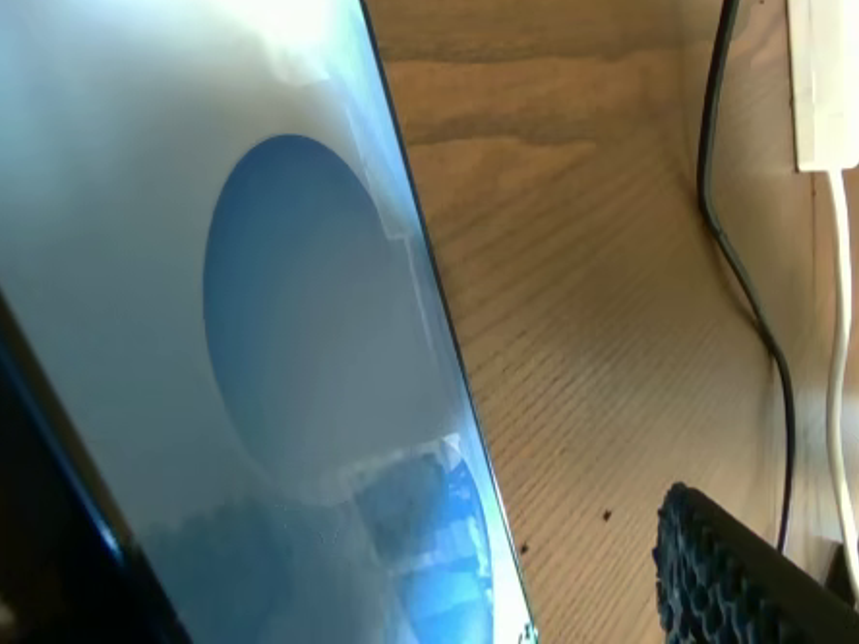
What distance lies between the phone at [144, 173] and the tips of the gripper?
1: 0.02 m
2: 0.06 m
3: 0.04 m
4: 0.01 m
2
